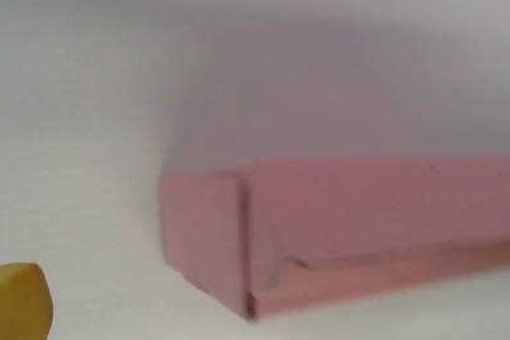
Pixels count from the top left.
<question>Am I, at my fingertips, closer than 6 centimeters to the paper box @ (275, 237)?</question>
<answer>yep</answer>
